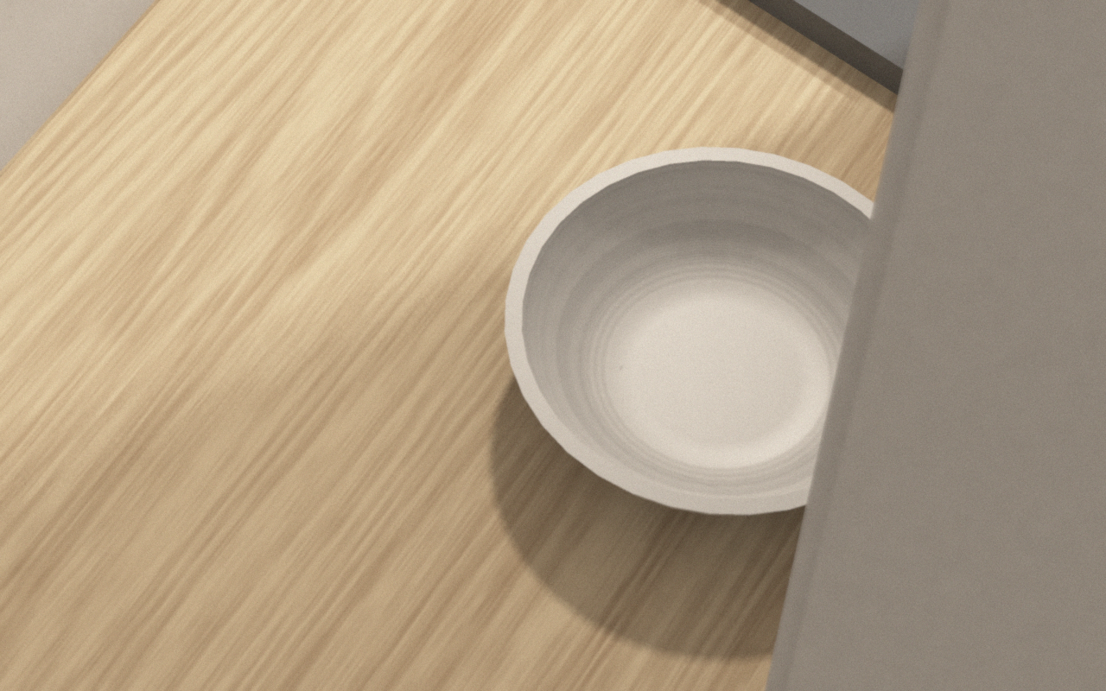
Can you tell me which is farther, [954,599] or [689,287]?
[689,287]

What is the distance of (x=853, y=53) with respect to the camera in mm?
548

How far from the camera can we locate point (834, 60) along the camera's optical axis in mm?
552

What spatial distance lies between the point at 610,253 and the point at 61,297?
0.100 metres

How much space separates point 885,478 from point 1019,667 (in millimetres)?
33

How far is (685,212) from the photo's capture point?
516 millimetres

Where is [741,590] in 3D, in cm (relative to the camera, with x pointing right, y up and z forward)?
(3.2, -4.2, 48.7)

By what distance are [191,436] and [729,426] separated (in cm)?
9.5

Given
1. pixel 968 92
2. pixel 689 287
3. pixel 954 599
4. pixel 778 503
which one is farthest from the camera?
pixel 689 287

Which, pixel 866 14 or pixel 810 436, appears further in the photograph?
pixel 866 14

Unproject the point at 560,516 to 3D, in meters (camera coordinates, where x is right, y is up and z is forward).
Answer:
(0.001, -0.030, 0.494)

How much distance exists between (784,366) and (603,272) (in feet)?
0.120

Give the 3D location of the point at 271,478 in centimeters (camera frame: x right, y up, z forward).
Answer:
(-4.9, -2.3, 49.6)

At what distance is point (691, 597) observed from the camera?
486mm

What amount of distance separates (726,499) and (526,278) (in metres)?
0.055

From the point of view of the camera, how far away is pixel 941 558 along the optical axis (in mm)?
315

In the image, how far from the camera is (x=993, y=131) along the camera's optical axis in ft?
0.837

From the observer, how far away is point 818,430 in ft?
1.640

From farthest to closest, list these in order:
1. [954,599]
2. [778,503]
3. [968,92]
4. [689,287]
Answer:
[689,287]
[778,503]
[954,599]
[968,92]

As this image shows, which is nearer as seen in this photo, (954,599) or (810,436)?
(954,599)

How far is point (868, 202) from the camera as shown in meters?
0.509

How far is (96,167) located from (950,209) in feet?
0.959

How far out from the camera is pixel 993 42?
9.68 inches
